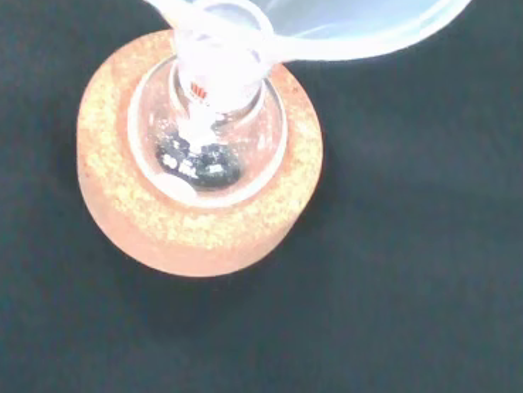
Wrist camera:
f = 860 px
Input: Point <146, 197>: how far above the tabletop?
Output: It's 1.2 inches up.
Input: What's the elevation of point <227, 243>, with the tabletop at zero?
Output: It's 1.1 inches up.
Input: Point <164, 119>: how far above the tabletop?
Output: It's 1.5 inches up.
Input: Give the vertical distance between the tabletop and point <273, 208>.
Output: It's 1.2 inches up.
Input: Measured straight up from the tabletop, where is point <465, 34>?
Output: It's 0.0 inches up.
